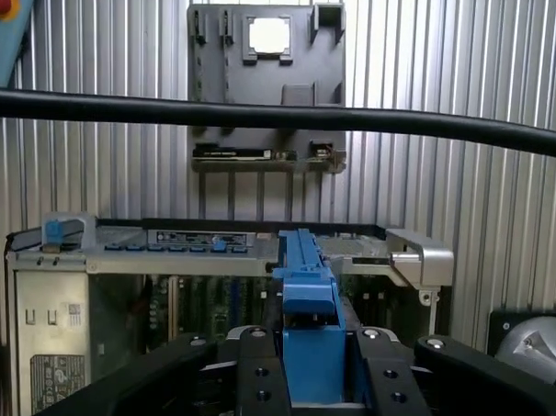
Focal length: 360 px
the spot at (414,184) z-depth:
19.9in.
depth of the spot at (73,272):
12.9in.
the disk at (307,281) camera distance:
5.1in.
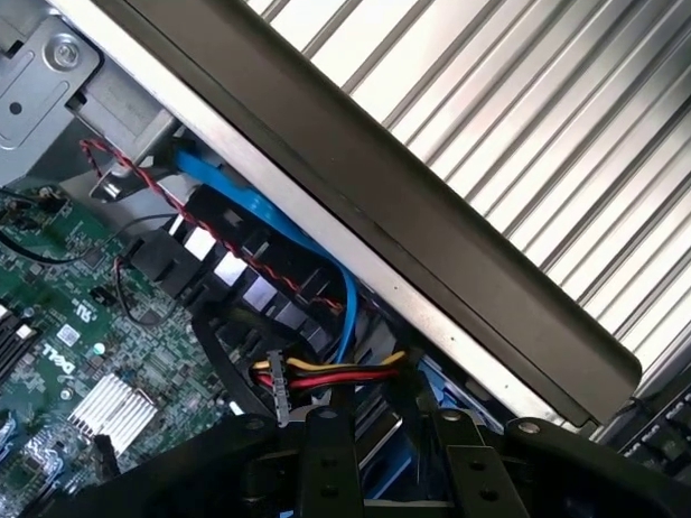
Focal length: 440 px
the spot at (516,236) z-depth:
13.4in.
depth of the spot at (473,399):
7.1in.
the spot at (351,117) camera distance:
6.3in.
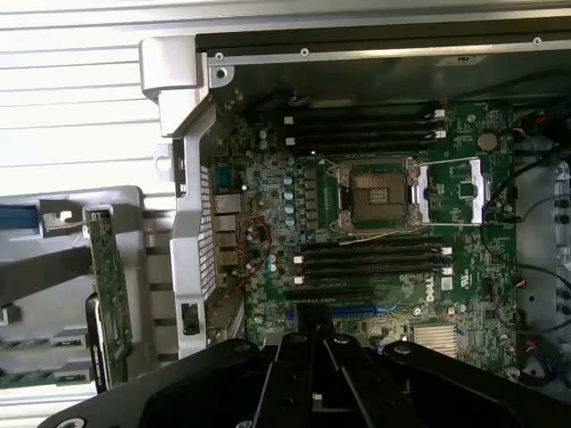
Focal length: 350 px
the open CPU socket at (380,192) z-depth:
14.1in.
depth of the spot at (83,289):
14.7in.
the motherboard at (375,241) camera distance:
14.1in.
